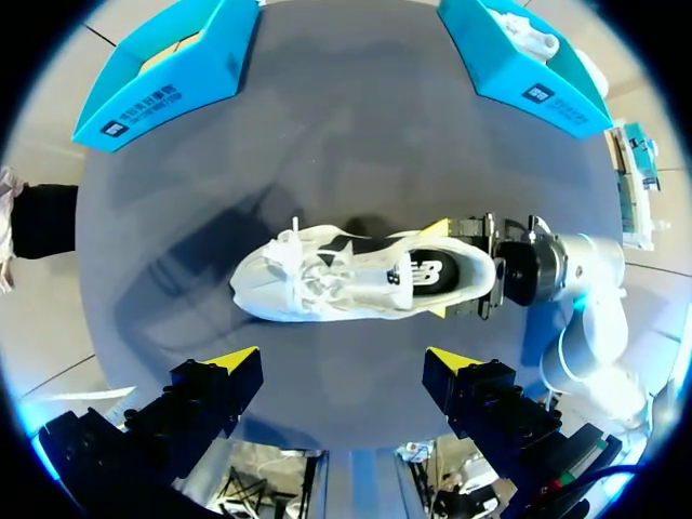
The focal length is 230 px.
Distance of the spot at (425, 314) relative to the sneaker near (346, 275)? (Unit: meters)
0.161m.
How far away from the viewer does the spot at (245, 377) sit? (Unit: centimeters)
8.5cm.
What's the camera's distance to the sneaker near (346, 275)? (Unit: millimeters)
206mm.
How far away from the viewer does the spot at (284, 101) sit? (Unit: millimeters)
269mm.
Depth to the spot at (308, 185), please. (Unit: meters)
0.285m.
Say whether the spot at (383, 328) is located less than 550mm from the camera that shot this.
Yes.
